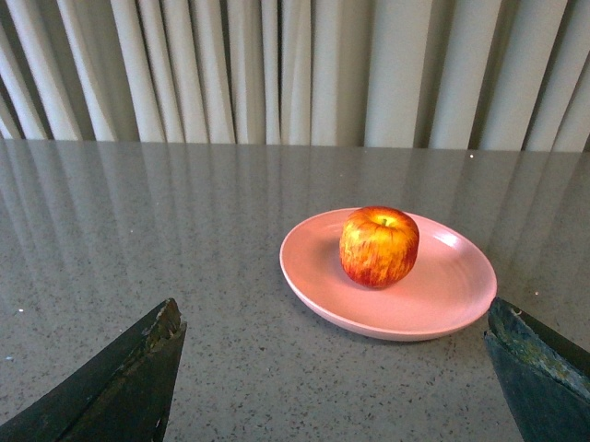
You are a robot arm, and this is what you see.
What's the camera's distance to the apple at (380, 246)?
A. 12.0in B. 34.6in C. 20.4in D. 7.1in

A

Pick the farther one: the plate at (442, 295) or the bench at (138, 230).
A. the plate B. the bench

B

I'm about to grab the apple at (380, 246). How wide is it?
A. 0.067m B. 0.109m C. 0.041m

A

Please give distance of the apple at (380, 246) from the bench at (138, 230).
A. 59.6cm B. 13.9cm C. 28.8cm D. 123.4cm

C

